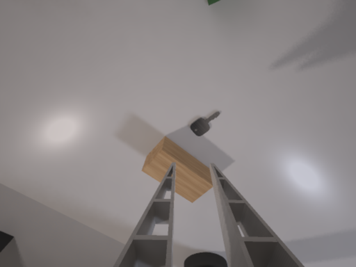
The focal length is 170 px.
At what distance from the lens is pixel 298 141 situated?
8.54 inches

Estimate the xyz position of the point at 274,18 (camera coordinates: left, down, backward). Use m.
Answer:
(-0.090, -0.108, -0.159)

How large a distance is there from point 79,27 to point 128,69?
58mm

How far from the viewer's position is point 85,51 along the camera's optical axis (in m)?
0.179

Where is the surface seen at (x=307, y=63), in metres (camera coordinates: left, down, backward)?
(-0.134, -0.072, -0.176)

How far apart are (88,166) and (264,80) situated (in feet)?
0.843

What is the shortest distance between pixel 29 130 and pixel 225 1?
27.7 cm

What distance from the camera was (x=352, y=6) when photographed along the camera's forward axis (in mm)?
153

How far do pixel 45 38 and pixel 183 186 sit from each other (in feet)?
0.729

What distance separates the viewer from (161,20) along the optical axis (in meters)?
0.164

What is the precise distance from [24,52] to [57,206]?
243mm

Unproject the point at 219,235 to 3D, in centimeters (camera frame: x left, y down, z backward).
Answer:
(-7.6, 18.6, -31.0)

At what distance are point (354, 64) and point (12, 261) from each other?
2.767 metres

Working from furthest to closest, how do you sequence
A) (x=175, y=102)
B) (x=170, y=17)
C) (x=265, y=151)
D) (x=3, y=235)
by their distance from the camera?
(x=3, y=235), (x=265, y=151), (x=175, y=102), (x=170, y=17)

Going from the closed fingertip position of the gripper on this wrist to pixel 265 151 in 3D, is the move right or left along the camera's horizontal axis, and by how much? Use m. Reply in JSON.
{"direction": "right", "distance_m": 0.106}

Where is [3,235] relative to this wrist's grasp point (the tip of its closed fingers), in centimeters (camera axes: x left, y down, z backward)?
(152.6, 86.1, -135.3)

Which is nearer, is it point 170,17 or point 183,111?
point 170,17

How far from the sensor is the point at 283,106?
0.646 ft

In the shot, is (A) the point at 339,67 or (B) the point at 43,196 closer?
(A) the point at 339,67

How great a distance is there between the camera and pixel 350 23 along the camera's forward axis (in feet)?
0.521

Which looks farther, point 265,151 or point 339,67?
point 265,151

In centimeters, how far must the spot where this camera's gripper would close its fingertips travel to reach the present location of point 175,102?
10.1

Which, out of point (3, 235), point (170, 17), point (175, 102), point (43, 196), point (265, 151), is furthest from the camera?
point (3, 235)

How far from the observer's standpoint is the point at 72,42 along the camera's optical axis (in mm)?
175

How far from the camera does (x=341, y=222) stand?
28.3 cm

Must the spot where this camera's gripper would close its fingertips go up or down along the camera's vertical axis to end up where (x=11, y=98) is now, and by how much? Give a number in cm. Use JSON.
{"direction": "up", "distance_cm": 6.5}

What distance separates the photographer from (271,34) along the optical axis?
165 millimetres
